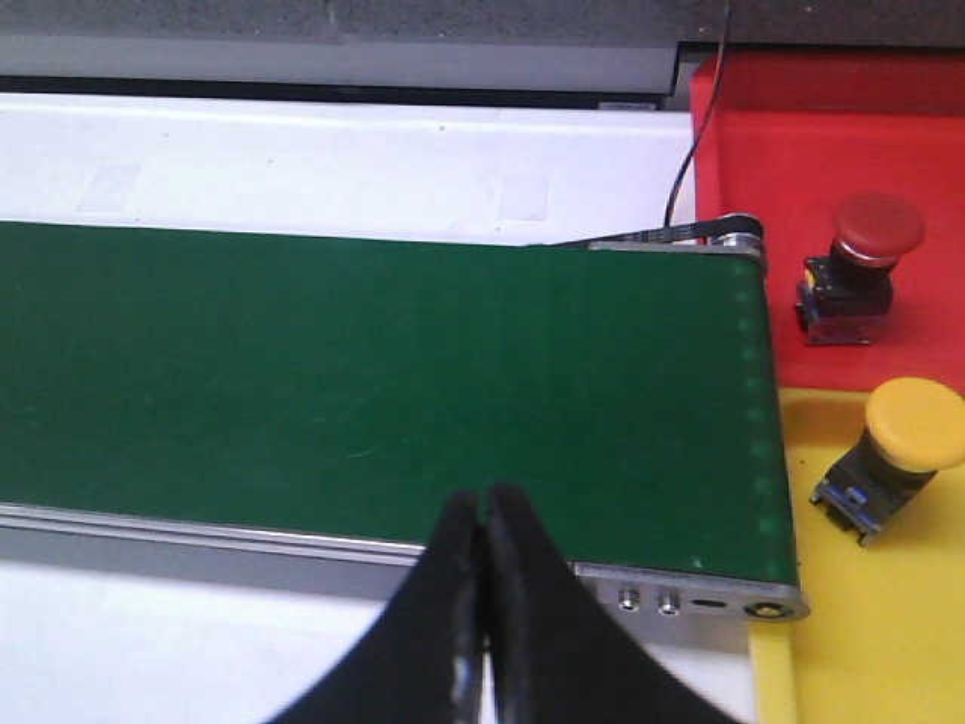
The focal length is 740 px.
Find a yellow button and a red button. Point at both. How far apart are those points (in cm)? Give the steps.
Yellow button: pixel (905, 438), depth ≈ 27.3 cm
Red button: pixel (867, 243), depth ≈ 32.7 cm
Gap in the image plane ≈ 7.9 cm
Depth gap = 32.7 - 27.3 = 5.4 cm
Straight-line distance = √(gap in the image plane² + depth gap²) = √(7.9² + 5.4²) = 9.6 cm
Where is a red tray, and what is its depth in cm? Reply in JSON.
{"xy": [814, 122], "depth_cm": 48.4}
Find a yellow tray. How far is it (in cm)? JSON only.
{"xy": [890, 635], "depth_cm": 30.3}
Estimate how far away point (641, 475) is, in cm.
27.9
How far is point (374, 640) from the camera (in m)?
0.074
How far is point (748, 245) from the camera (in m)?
0.340
